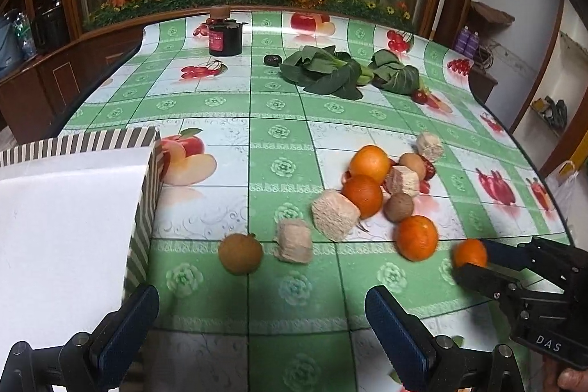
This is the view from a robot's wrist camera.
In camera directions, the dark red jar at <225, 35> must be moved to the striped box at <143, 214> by 1.2 centimeters to the left, 28.9 centimeters down and 18.5 centimeters back.
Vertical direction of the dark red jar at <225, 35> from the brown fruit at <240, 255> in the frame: up
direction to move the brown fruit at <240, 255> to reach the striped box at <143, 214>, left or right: left
